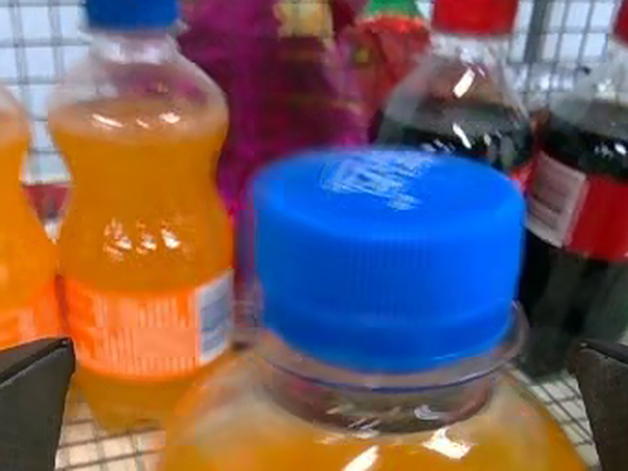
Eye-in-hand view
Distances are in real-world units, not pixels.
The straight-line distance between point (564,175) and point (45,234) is 191 millimetres.
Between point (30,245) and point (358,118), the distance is 178 millimetres.
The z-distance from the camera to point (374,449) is 84 millimetres.
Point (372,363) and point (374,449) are 14 millimetres apart.
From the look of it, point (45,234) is 240 millimetres from the camera.
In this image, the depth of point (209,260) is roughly 251 millimetres.
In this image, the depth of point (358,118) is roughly 356 millimetres.
